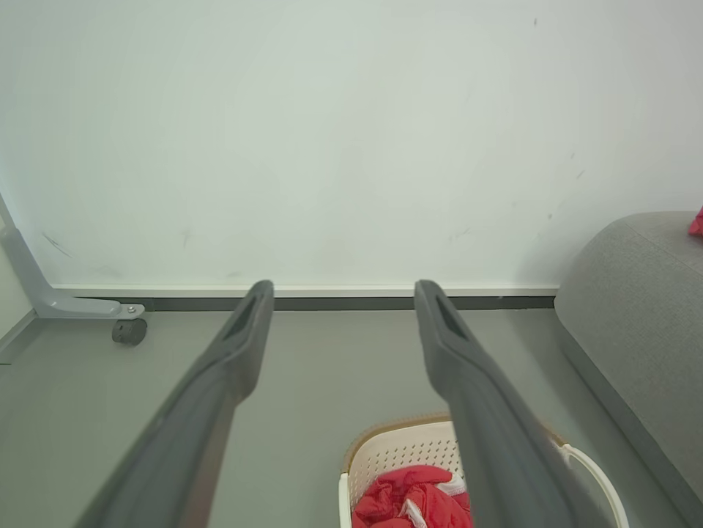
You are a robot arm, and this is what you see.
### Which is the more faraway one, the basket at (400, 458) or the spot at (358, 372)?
The spot at (358, 372)

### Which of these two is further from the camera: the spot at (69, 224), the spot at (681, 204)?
The spot at (681, 204)

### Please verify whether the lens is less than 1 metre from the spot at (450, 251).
Yes

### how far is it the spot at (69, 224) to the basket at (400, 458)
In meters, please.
Roughly 0.703 metres

